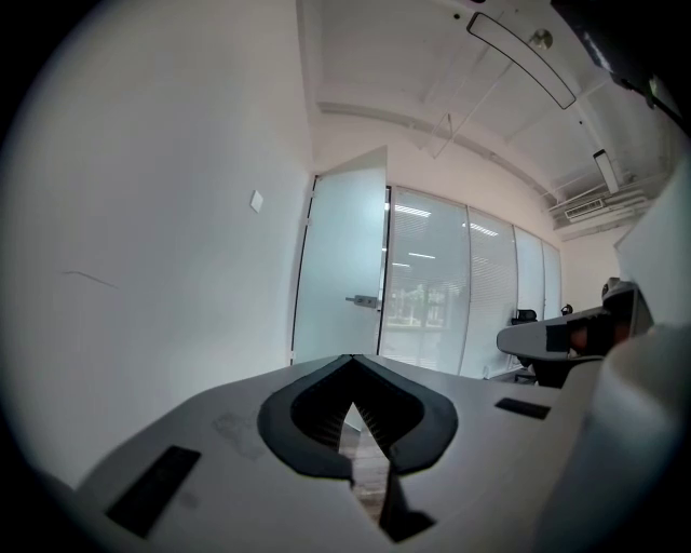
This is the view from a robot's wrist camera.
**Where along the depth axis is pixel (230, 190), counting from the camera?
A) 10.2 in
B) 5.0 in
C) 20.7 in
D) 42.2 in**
C)

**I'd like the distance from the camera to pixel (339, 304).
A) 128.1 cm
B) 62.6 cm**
A)

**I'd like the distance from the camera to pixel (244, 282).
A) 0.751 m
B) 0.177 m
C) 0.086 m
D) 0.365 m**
A)

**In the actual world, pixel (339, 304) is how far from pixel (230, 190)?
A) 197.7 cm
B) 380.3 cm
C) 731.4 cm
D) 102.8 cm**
D)

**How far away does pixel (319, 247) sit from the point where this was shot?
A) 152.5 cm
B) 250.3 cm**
A)

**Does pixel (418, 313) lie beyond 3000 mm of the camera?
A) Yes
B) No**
B)

